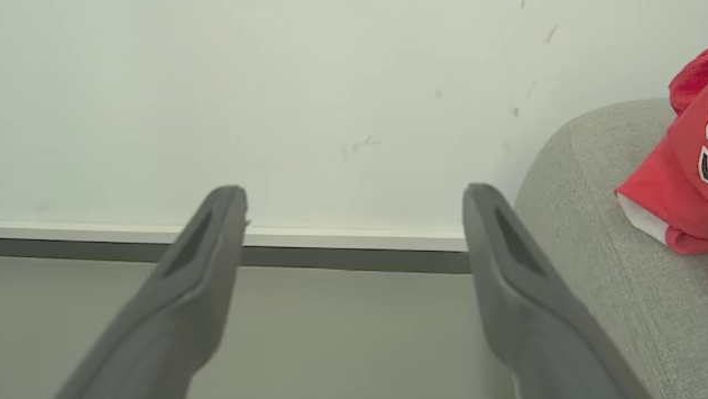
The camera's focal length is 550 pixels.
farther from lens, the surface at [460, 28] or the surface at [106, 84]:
the surface at [106, 84]
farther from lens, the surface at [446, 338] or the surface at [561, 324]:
the surface at [446, 338]
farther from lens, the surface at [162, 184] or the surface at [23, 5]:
the surface at [162, 184]
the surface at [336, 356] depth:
68.7 cm
